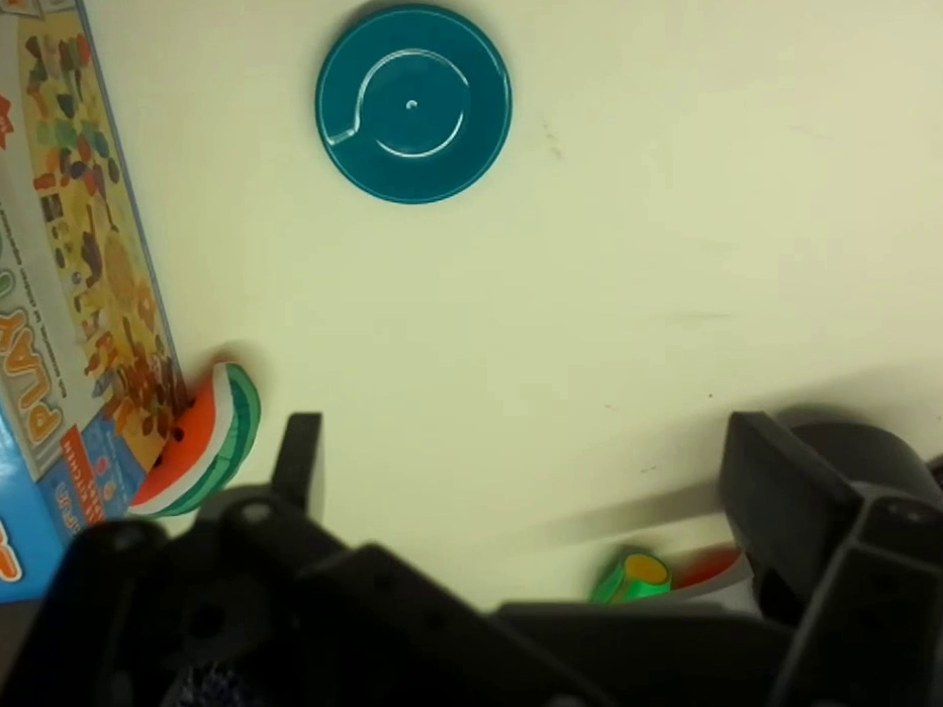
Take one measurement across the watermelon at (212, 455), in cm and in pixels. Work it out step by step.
Physical span ≈ 4.6 cm
Edges: (174, 432), (237, 470)
Span in pixels = √((237 − 174)² + (470 − 432)²) = 74 px
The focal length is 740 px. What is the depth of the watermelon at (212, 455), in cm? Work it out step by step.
Depth = focal length × physical span / span in pixels = 740 × 4.6 / 74 = 46.0 cm
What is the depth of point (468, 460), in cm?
48.7
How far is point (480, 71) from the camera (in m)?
0.365
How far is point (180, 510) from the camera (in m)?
0.482
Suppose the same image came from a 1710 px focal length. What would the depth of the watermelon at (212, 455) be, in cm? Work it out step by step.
Depth = focal length × physical span / span in pixels = 1710 × 4.6 / 74 = 106.3 cm
